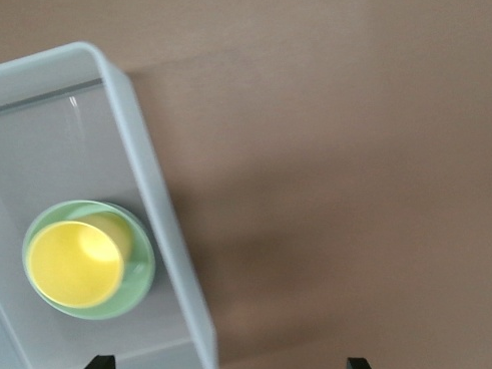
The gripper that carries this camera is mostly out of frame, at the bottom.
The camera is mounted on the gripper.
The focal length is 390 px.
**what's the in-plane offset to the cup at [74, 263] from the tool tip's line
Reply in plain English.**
Roughly 151 millimetres to the left and 6 millimetres up.

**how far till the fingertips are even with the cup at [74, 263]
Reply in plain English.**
177 millimetres in the pointing direction.

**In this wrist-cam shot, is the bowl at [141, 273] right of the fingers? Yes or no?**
No.

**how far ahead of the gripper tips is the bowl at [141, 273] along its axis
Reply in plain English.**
About 213 millimetres.

